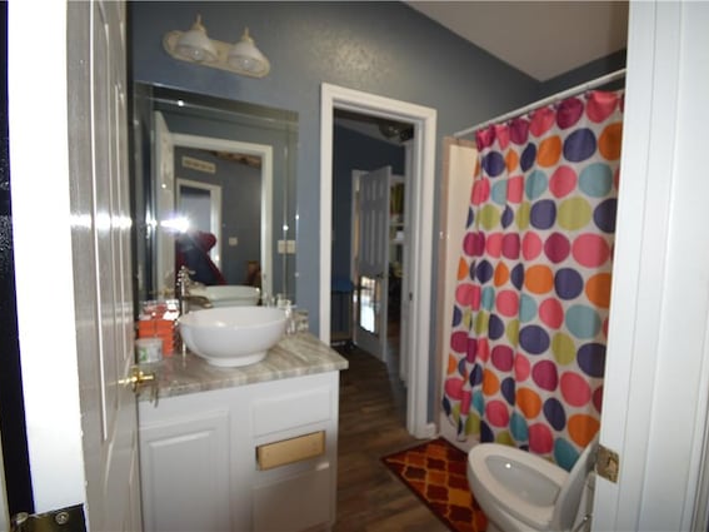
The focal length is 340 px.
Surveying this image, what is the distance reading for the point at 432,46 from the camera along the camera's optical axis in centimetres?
213

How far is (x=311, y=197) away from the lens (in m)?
1.89

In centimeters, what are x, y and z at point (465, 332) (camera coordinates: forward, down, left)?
(212, 41, -70)

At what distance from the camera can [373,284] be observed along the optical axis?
13.0 feet

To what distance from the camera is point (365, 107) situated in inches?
77.9

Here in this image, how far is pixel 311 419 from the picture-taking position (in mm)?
1367

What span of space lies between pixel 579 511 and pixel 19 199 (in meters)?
1.39

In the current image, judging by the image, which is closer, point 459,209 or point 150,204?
point 150,204

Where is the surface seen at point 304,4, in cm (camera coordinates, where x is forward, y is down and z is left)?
(177, -134, 25)

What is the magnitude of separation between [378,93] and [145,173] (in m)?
1.30

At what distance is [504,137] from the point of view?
1896 millimetres

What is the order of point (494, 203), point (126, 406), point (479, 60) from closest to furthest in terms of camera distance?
point (126, 406) → point (494, 203) → point (479, 60)

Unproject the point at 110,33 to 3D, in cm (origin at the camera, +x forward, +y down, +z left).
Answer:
(70, -46, 48)

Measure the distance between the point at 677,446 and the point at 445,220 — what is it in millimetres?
1839

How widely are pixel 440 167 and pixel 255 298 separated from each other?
1.40 meters

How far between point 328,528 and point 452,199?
189 cm

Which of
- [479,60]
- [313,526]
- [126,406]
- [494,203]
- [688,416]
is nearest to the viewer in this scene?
[688,416]

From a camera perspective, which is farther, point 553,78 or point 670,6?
point 553,78

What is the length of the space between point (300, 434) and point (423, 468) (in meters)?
1.04

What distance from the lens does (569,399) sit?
1.57 metres

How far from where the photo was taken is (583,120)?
152cm

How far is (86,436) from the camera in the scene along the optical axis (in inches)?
16.0

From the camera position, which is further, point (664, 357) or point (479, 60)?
point (479, 60)
